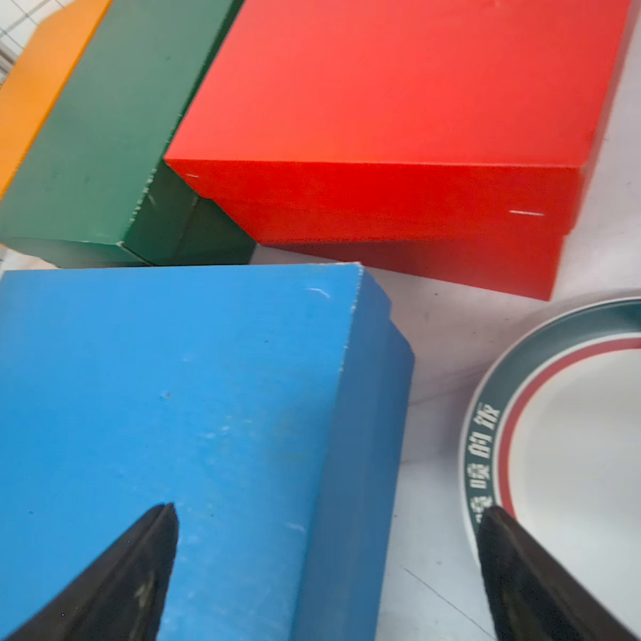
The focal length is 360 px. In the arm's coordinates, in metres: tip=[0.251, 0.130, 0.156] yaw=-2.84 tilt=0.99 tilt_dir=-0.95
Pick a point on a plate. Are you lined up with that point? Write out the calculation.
Plate: at (549, 344)
Going straight down, the gripper lands at: (437, 514)
Error right in the picture: about 0.075 m
Error up in the picture: about 0.080 m
Picture right, in the arm's axes = (cos(yaw), sin(yaw)) = (cos(-2.84), sin(-2.84)) = (-0.955, -0.297)
Picture up, in the arm's axes = (-sin(yaw), cos(yaw)) = (0.297, -0.955)
Move = error right * picture right + error up * picture up = 0.075 * (-0.955, -0.297) + 0.080 * (0.297, -0.955) = (-0.048, -0.099) m
Goal = tip + move = (0.251, 0.130) + (-0.048, -0.099) = (0.203, 0.031) m
Length of the move = sqrt((-0.048)^2 + (-0.099)^2) = 0.110 m
Lined up (within 0.02 m)? 0.110 >= 0.02, so no
